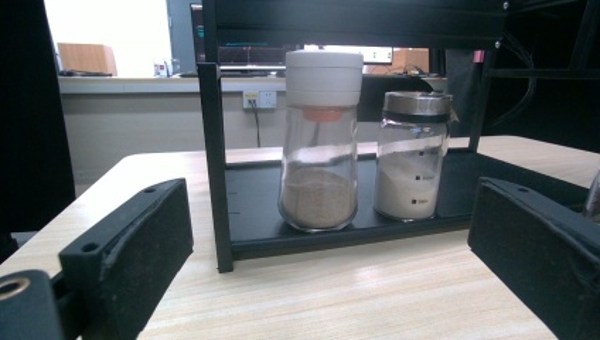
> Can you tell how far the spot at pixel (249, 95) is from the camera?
1.714 m
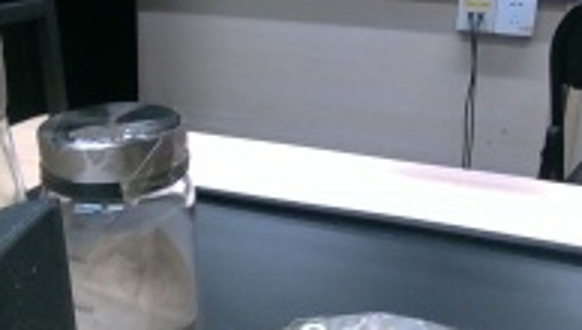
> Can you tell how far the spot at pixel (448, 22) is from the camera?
1.675 m
